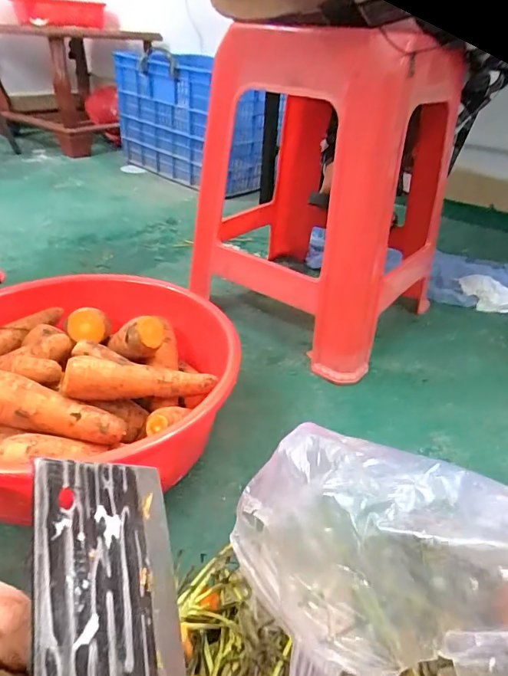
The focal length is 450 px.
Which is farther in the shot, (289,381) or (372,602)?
(289,381)

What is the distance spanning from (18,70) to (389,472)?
241.1cm

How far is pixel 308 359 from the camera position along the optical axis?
29.84 inches

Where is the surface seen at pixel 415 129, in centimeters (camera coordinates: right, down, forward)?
(27.1, -35.1, 75.5)

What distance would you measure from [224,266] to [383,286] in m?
0.269

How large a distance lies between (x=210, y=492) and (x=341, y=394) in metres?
0.265

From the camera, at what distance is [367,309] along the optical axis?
27.59 inches

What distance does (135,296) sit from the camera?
0.684 metres

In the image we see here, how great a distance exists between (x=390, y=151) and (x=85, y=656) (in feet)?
2.107

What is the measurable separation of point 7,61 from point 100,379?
7.247ft

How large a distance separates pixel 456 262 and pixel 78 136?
59.36 inches

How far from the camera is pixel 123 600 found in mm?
208

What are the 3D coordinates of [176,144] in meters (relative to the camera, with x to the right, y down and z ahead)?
(-0.258, -0.642, 1.491)

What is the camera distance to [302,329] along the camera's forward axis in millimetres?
828

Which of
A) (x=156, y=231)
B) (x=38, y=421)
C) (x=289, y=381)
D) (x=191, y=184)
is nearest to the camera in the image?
(x=38, y=421)

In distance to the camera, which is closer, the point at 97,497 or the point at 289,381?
the point at 97,497

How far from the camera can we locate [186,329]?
0.657 m

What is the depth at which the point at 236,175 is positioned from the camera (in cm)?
155.4

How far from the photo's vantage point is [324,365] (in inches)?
28.24

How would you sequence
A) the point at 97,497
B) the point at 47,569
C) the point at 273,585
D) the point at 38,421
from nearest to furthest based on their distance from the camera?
1. the point at 47,569
2. the point at 97,497
3. the point at 273,585
4. the point at 38,421

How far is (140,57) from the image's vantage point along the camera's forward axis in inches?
59.50

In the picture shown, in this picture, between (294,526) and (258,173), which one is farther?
(258,173)

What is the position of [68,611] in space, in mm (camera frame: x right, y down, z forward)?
(-74, 109, 180)
